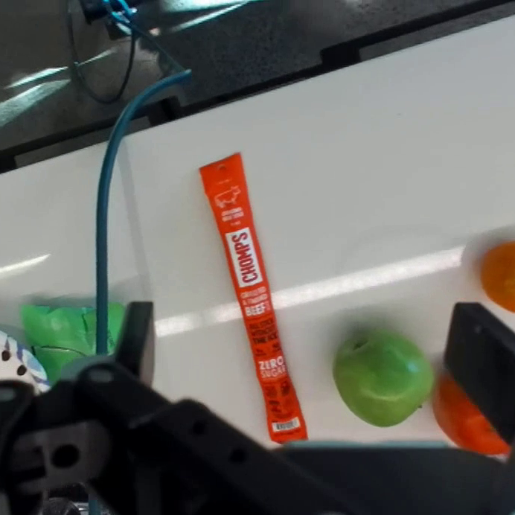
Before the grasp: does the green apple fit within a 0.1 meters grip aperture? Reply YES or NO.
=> YES
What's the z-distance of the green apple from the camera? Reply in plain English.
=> Somewhere near 0.399 meters.
